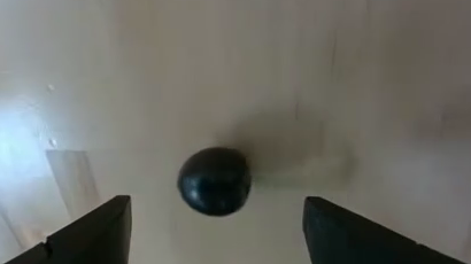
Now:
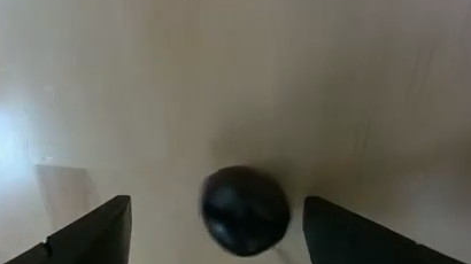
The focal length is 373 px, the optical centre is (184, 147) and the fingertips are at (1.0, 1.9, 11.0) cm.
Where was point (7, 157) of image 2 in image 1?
[21, 146]
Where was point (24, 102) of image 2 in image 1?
[31, 97]
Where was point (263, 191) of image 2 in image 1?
[229, 162]
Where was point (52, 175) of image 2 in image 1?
[60, 158]
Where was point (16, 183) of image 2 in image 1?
[31, 167]
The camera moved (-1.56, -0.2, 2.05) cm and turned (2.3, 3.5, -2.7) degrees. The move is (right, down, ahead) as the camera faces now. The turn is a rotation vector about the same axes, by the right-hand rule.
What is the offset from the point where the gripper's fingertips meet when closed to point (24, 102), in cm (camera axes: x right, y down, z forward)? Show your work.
Same point in image 1: (31, 97)
Lens distortion: small
With the camera's turn undone = (31, 97) rotated by (-2.3, -3.5, 2.7) degrees = (7, 103)
Disparity in x = 7 - 24 = -17 px
Pixels from centre = 7 - 184 = -177 px
Depth = (focal length × move right - pixels from centre × move ahead) / disparity = (373 × (-1.56) - (-177) × 2.05) / (-17) = (-581.88 - (-362.85)) / (-17) = -219.03 / (-17) = 12.9 cm
Right of the camera = (x - centre x) × depth / focal length = (24 - 184) × 12.9 / 373 = -5.5 cm
Down from the camera = (y - centre y) × depth / focal length = (102 - 147) × 12.9 / 373 = -1.6 cm
Offset = (right, down, depth) - fingertips = (-5.5, -1.6, 12.9) - (1.0, 1.9, 11.0) = (-6.5, -3.5, 1.9) cm
Would the fingertips close on that exact spot? no
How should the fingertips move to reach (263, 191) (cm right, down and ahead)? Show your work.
Same point in image 1: (229, 162)
Lens distortion: small
With the camera's turn undone = (229, 162) rotated by (-2.3, -3.5, 2.7) degrees = (205, 178)
Disparity in x = 205 - 263 = -58 px
Pixels from centre = 205 - 184 = 21 px
Depth = (focal length × move right - pixels from centre × move ahead) / disparity = (373 × (-1.56) - 21 × 2.05) / (-58) = (-581.88 - 43.05) / (-58) = -624.93 / (-58) = 10.8 cm
Right of the camera = (x - centre x) × depth / focal length = (263 - 184) × 10.8 / 373 = 2.3 cm
Down from the camera = (y - centre y) × depth / focal length = (191 - 147) × 10.8 / 373 = 1.3 cm
Offset = (right, down, depth) - fingertips = (2.3, 1.3, 10.8) - (1.0, 1.9, 11.0) = (1.3, -0.6, -0.2) cm
Would the fingertips close on that exact spot? yes
